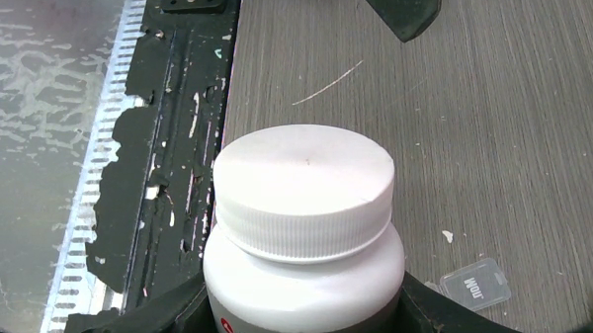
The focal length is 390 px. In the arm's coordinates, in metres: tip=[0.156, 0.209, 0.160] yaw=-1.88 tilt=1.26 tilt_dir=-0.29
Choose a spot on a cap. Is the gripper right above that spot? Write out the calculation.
Cap: at (303, 192)
Spot straight below the gripper: (305, 263)
Error right in the image: about 0.006 m
Error up in the image: about -0.006 m, ignoring height (the point only appears above the landing spot because of the viewpoint)
Image right, in the arm's axes = (cos(yaw), sin(yaw)) = (cos(-1.88), sin(-1.88)) = (-0.304, -0.953)
Image up, in the arm's axes = (-sin(yaw), cos(yaw)) = (0.953, -0.304)
Move = error right * image right + error up * image up = 0.006 * (-0.304, -0.953) + (-0.006) * (0.953, -0.304) = (-0.008, -0.004) m
Target = tip + move = (0.156, 0.209) + (-0.008, -0.004) = (0.148, 0.205) m
Distance to move = sqrt((-0.008)^2 + (-0.004)^2) = 0.009 m
Lined up (within 0.02 m)? 0.009 < 0.02, so yes
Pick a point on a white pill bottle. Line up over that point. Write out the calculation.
White pill bottle: at (303, 252)
Spot straight below the gripper: (305, 263)
Error right in the image: about 0.005 m
Error up in the image: about -0.017 m, ignoring height (the point only appears above the landing spot because of the viewpoint)
Image right, in the arm's axes = (cos(yaw), sin(yaw)) = (cos(-1.88), sin(-1.88)) = (-0.304, -0.953)
Image up, in the arm's axes = (-sin(yaw), cos(yaw)) = (0.953, -0.304)
Move = error right * image right + error up * image up = 0.005 * (-0.304, -0.953) + (-0.017) * (0.953, -0.304) = (-0.018, 0.000) m
Target = tip + move = (0.156, 0.209) + (-0.018, 0.000) = (0.138, 0.209) m
Distance to move = sqrt((-0.018)^2 + 0.000^2) = 0.018 m
Lined up before moving (within 0.02 m)? 0.018 < 0.02, so yes
